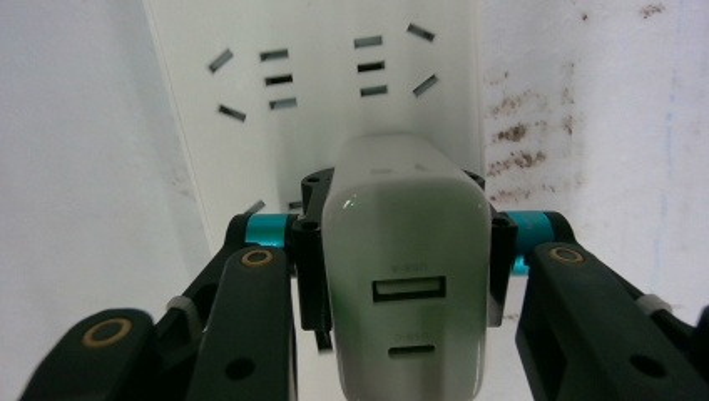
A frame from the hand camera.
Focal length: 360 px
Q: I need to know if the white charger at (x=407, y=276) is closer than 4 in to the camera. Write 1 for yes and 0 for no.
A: 1
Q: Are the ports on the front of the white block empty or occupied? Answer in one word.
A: Empty
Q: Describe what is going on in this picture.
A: A black gripper with teal parts is holding a white USB charger between its jaws. Behind it is a white panel with groups of slotted socket holes, lying on a pale surface that has some brown marks on the right.
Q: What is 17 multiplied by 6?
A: It is 102.
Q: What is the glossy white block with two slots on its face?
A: It is a white charger with USB ports.
